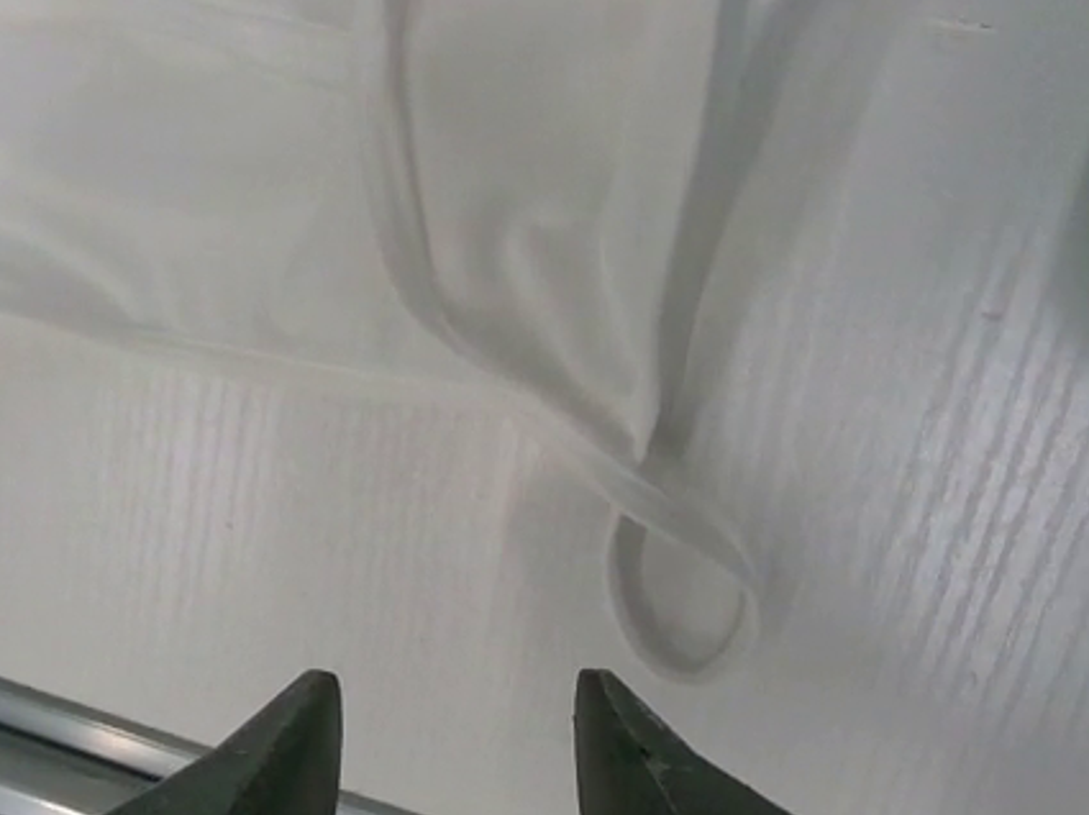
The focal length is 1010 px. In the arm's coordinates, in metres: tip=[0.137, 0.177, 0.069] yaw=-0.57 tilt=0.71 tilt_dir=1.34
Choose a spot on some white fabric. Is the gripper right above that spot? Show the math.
White fabric: pixel (375, 157)
Spot straight below the gripper: (544, 588)
Offset right in the image ≈ -0.034 m
Offset up in the image ≈ 0.085 m
Image right, in the arm's axes = (cos(yaw), sin(yaw)) = (cos(-0.57), sin(-0.57)) = (0.842, -0.540)
Image up, in the arm's axes = (-sin(yaw), cos(yaw)) = (0.540, 0.842)
Move = offset right · image right + offset up · image up = -0.034 · (0.842, -0.540) + 0.085 · (0.540, 0.842) = (0.017, 0.090) m
Goal = tip + move = (0.137, 0.177) + (0.017, 0.090) = (0.154, 0.267) m
Length of the move = √(0.017² + 0.090²) = 0.092 m
Lined up (within 0.02 m)? 0.092 ≥ 0.02, so no
